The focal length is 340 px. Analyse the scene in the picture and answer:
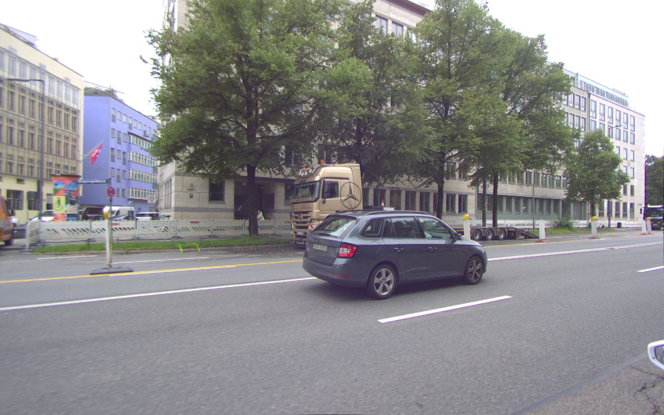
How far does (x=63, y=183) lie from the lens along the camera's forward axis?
72.5ft

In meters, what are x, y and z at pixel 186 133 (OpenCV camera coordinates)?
(-6.98, -3.49, 16.10)

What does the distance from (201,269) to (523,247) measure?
43.0 ft

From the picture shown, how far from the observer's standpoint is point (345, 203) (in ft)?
49.9

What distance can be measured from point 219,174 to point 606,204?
186 ft

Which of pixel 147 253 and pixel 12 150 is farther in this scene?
pixel 12 150

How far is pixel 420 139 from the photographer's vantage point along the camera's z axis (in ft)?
58.3

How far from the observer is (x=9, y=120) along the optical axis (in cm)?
3396

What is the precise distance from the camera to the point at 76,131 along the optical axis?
43.3m

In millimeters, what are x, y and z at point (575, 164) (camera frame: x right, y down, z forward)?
(29364, -5353, 41447)

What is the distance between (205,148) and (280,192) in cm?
906

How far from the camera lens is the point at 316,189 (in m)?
17.0

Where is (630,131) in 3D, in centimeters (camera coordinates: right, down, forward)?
(5427, -1379, 6234)

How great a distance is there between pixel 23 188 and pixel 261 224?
30.0 metres

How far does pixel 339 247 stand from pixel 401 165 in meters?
15.6

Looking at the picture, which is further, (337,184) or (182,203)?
(182,203)

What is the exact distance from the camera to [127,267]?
861 centimetres

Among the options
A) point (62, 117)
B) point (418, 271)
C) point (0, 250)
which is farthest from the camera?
point (62, 117)

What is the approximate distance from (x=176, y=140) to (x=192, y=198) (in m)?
8.28

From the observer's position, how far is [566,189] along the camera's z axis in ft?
147

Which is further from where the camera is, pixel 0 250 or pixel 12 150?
pixel 12 150

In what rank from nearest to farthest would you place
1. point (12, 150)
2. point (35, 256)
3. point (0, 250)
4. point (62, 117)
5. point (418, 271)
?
point (418, 271) → point (35, 256) → point (0, 250) → point (12, 150) → point (62, 117)

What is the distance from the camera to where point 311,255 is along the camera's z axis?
5.05 meters
